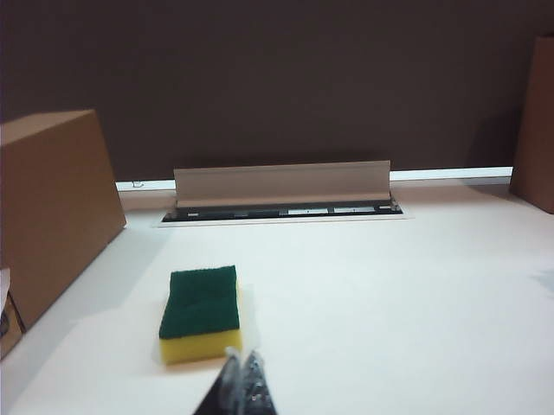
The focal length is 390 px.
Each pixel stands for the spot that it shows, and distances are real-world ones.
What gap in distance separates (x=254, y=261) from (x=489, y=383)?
278mm

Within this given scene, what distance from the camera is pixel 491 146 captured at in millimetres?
683

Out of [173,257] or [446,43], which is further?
[446,43]

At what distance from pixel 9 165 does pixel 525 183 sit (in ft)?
2.234

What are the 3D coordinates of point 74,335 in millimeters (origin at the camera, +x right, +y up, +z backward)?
(-202, -127, -386)

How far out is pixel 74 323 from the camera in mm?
402

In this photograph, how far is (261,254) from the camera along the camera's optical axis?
1.667ft

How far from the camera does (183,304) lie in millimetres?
380

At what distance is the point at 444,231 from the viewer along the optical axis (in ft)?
1.779

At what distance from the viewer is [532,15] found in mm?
592

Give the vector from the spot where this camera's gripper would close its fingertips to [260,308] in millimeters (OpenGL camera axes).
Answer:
(-14, -69, -314)

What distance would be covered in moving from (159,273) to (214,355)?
6.54 inches

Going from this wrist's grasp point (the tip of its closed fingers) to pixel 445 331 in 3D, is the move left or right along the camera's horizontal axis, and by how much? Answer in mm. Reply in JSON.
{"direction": "right", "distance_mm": 160}

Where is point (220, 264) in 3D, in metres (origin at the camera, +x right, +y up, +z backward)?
(-0.077, -0.073, -0.493)

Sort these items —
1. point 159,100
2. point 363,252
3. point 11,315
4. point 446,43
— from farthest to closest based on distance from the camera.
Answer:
1. point 159,100
2. point 446,43
3. point 363,252
4. point 11,315

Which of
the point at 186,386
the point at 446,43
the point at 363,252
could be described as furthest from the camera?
the point at 446,43

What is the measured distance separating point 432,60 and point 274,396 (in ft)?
1.800

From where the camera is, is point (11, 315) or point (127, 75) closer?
point (11, 315)

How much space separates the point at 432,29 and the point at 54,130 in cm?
54.3

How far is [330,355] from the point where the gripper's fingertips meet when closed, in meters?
0.272

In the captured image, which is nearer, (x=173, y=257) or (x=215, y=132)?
(x=173, y=257)

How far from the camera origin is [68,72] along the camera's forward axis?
644 mm

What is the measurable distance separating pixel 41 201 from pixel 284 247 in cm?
28.3

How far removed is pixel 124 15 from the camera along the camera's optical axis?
1.989 ft

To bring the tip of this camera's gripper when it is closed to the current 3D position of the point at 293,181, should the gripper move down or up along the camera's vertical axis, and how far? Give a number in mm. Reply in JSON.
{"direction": "up", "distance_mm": 79}

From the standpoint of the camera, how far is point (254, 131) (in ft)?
2.231

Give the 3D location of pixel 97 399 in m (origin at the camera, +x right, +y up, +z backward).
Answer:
(-0.148, -0.154, -0.316)
